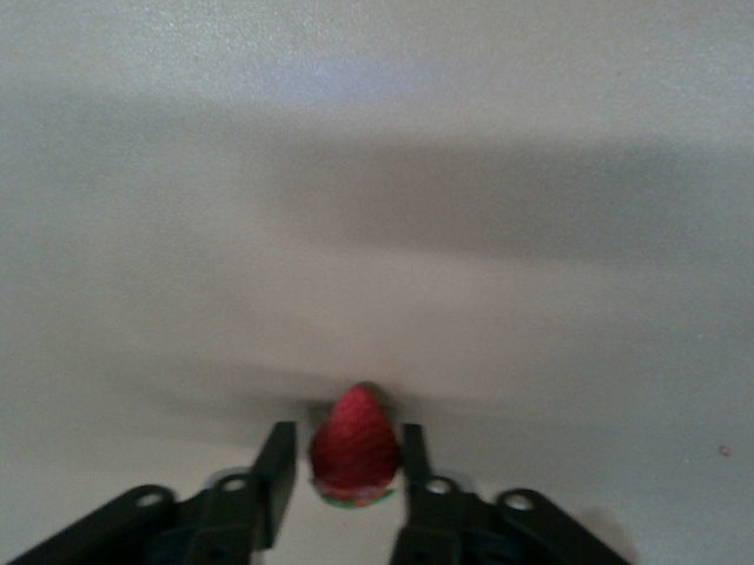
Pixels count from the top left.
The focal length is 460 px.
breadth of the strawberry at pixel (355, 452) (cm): 2.9
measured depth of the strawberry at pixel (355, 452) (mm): 143
